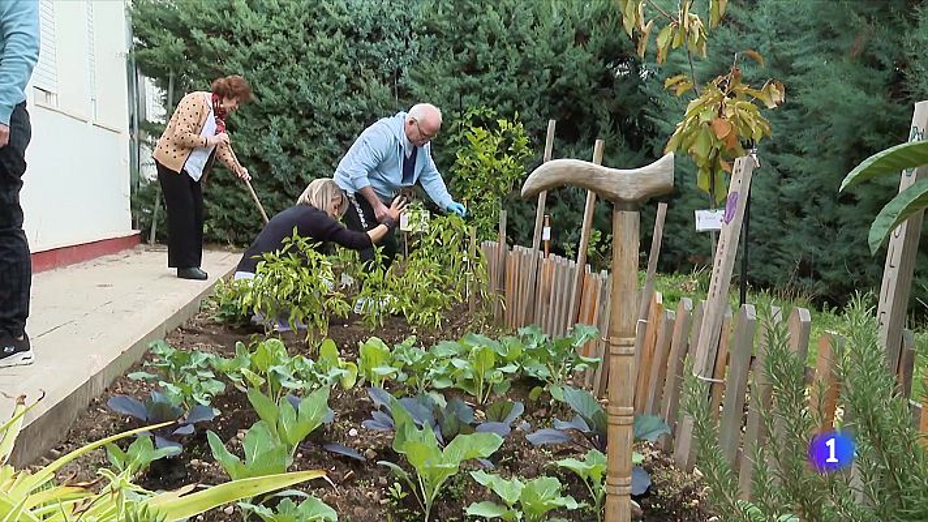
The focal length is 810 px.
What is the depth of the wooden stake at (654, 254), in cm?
270.1
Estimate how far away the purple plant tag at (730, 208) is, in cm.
226.8
